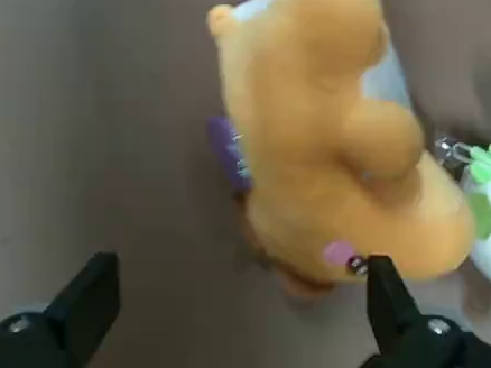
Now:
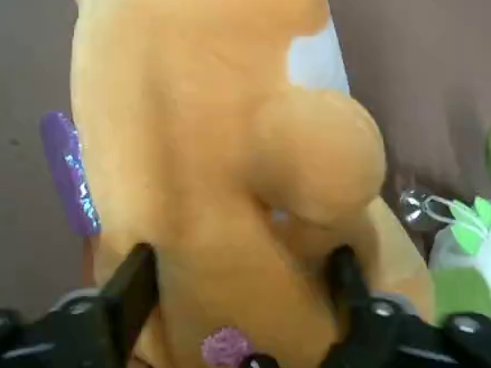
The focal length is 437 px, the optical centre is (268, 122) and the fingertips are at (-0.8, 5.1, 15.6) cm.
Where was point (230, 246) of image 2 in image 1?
[333, 194]
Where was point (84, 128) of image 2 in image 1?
[239, 128]
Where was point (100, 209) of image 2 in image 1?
[253, 176]
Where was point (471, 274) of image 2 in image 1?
[481, 197]
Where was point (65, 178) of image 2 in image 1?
[226, 158]
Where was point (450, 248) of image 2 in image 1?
[471, 180]
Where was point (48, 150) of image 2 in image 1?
[213, 141]
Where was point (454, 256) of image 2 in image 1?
[473, 185]
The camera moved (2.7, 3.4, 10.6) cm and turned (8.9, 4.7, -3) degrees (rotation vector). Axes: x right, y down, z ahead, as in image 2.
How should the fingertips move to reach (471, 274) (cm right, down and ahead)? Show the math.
In image 1: (481, 197)
Lens distortion: small
With the camera's turn undone = (481, 197) rotated by (-8.9, -4.7, 3) degrees = (440, 276)
Disparity in x = 440 - 471 = -31 px
Pixels from centre = 440 - 268 = 172 px
Depth = (focal length × move right - pixels from centre × move ahead) / disparity = (437 × 2.7 - 172 × 10.6) / (-31) = (1179.9 - 1823.2) / (-31) = -643.3 / (-31) = 20.8 cm
Right of the camera = (x - centre x) × depth / focal length = (471 - 268) × 20.8 / 437 = 9.7 cm
Down from the camera = (y - centre y) × depth / focal length = (274 - 122) × 20.8 / 437 = 7.2 cm
From the fingertips = (right, down, depth) - fingertips = (9.7, 7.2, 20.8) - (-0.8, 5.1, 15.6) = (10.5, 2.1, 5.2) cm
Between the fingers? no
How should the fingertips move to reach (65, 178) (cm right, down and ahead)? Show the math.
In image 1: (226, 158)
Lens distortion: small
With the camera's turn undone = (226, 158) rotated by (-8.9, -4.7, 3) degrees = (184, 225)
Disparity in x = 184 - 65 = 119 px
Pixels from centre = 184 - 268 = -84 px
Depth = (focal length × move right - pixels from centre × move ahead) / disparity = (437 × 2.7 - (-84) × 10.6) / 119 = (1179.9 - (-890.4)) / 119 = 2070.3 / 119 = 17.4 cm
Right of the camera = (x - centre x) × depth / focal length = (65 - 268) × 17.4 / 437 = -8.1 cm
Down from the camera = (y - centre y) × depth / focal length = (178 - 122) × 17.4 / 437 = 2.2 cm
From the fingertips = (right, down, depth) - fingertips = (-8.1, 2.2, 17.4) - (-0.8, 5.1, 15.6) = (-7.3, -2.9, 1.8) cm
Between the fingers? no
